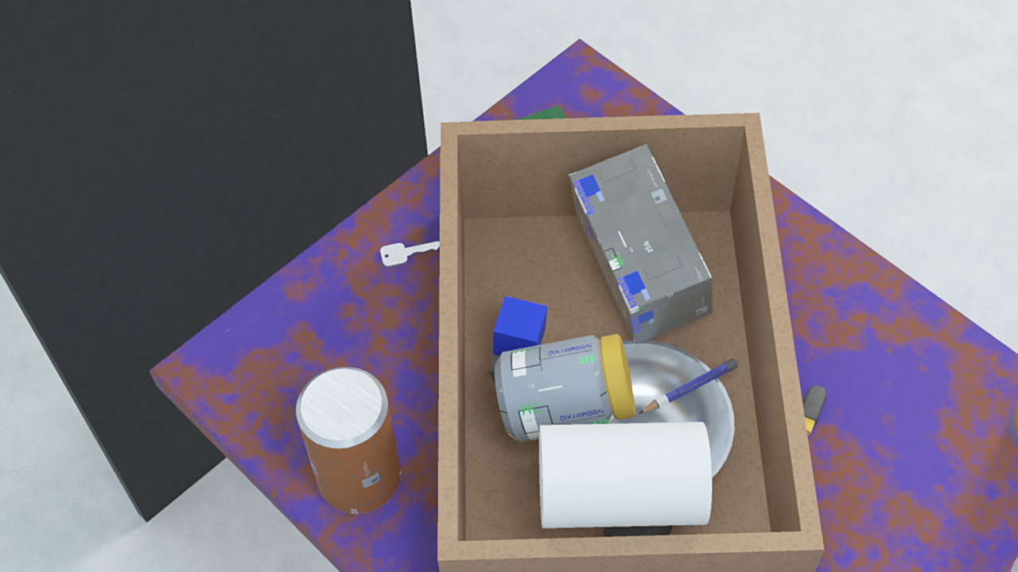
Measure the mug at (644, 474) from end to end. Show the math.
True size ≈ 11.3 cm
Edge pixels: (540, 476), (711, 473)
Size in the image = √((711 - 540)² + (476 - 473)²) = 171 px
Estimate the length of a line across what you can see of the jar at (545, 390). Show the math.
True size ≈ 9.7 cm
Edge pixels: (497, 400), (629, 373)
Size in the image = √((629 - 497)² + (400 - 373)²) = 135 px
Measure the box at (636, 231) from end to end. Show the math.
True size ≈ 14.3 cm
Edge pixels: (605, 161), (680, 326)
Size in the image = √((680 - 605)² + (326 - 161)²) = 181 px
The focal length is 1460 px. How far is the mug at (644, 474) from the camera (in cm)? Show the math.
Distance = focal length × true size / size in the image = 1460 × 11.3 / 171 = 96.5 cm
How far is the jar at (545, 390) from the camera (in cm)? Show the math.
Distance = focal length × true size / size in the image = 1460 × 9.7 / 135 = 104.9 cm
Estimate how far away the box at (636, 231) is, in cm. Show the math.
Distance = focal length × true size / size in the image = 1460 × 14.3 / 181 = 115.3 cm
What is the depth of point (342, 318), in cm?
123.1
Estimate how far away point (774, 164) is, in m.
2.220
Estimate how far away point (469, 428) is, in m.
1.168
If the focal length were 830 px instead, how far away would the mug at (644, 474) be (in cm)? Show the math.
Distance = focal length × true size / size in the image = 830 × 11.3 / 171 = 54.8 cm
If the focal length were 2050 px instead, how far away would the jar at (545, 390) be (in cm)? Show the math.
Distance = focal length × true size / size in the image = 2050 × 9.7 / 135 = 147.3 cm
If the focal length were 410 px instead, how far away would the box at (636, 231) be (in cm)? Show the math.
Distance = focal length × true size / size in the image = 410 × 14.3 / 181 = 32.4 cm
